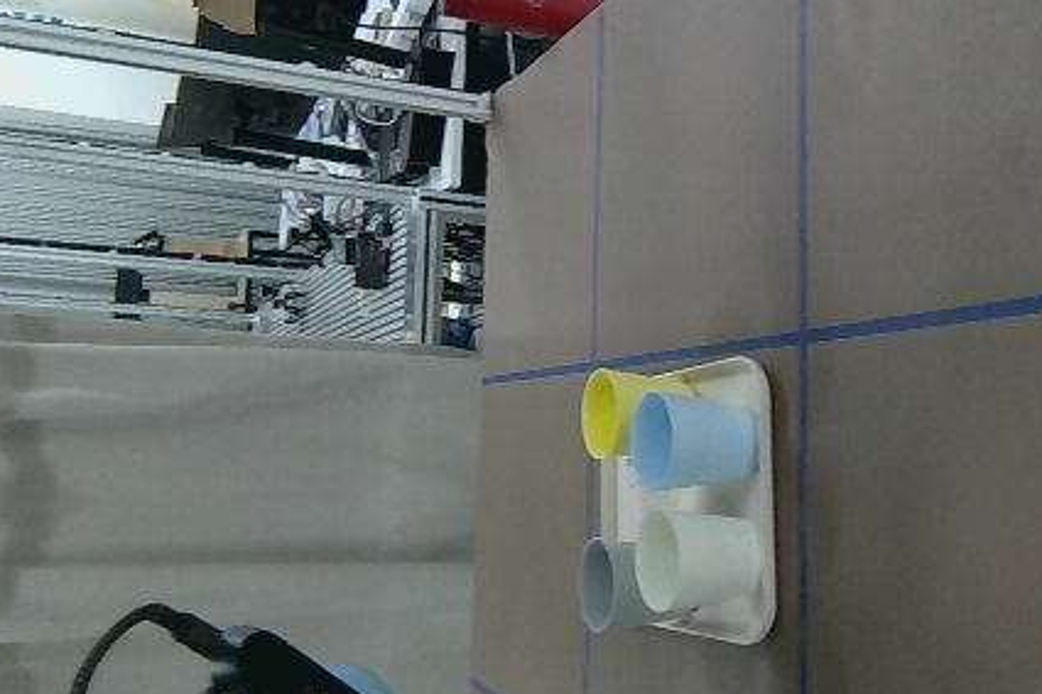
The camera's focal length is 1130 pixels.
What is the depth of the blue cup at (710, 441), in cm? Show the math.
True size ≈ 9.6 cm
Endpoints: (633, 441), (756, 441)
Apparent size = 756 − 633 = 123 px
Distance = focal length × true size / apparent size = 1130 × 9.6 / 123 = 88.2 cm
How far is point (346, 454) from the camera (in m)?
1.994
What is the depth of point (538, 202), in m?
1.397
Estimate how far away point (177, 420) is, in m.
1.894
